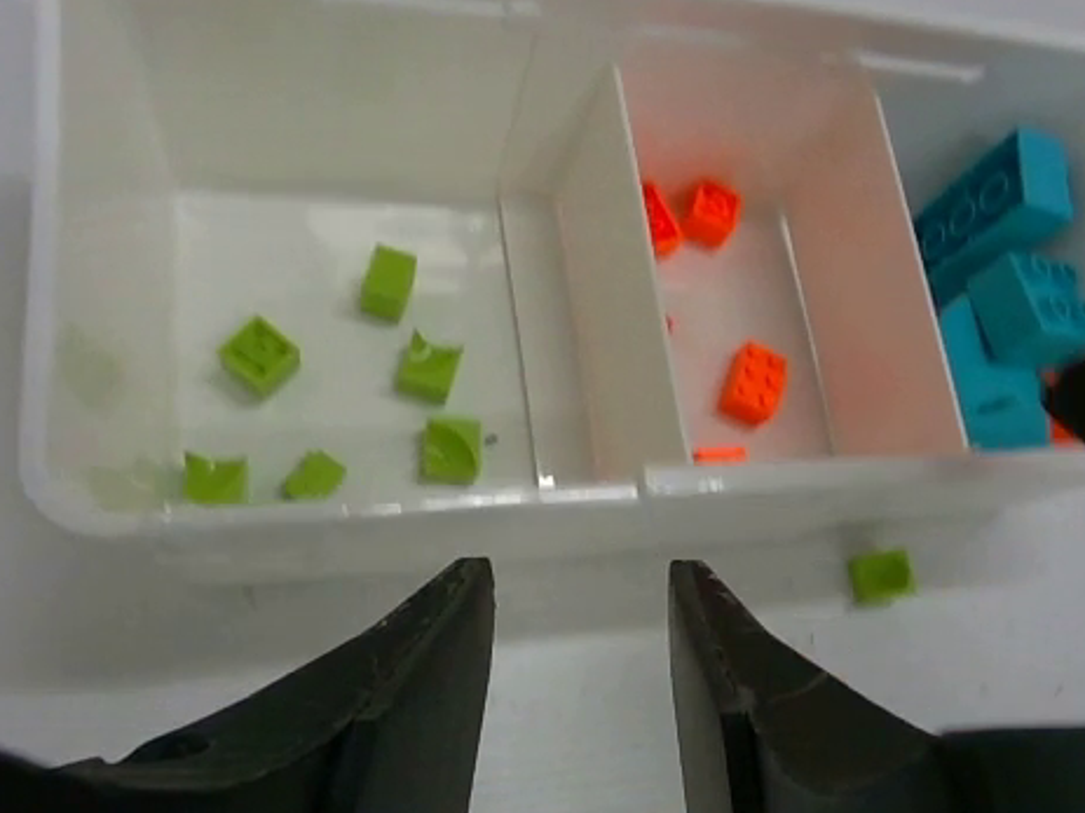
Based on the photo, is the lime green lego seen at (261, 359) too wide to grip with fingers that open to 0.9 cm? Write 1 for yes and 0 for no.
1
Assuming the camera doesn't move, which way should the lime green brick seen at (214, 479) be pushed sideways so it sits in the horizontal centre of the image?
right
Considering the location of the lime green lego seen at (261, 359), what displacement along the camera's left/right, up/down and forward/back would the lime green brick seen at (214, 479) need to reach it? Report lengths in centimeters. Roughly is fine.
1 cm to the right; 3 cm up; 1 cm forward
